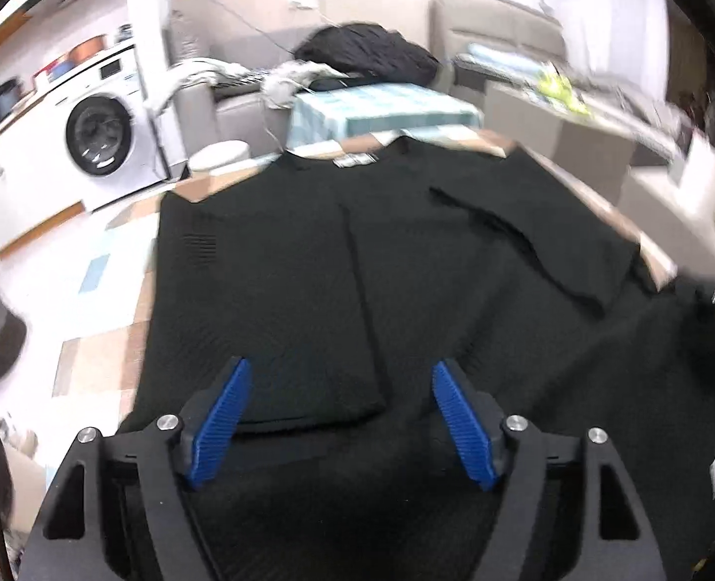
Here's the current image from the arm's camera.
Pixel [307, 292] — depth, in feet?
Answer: 0.9
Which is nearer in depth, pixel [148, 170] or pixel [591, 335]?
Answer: pixel [591, 335]
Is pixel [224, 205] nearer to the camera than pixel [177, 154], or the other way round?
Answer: pixel [224, 205]
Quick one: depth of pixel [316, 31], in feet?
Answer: 5.8
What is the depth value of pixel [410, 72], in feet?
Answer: 5.2
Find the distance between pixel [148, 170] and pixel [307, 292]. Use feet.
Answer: 6.8
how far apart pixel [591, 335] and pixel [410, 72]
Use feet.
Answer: 6.5
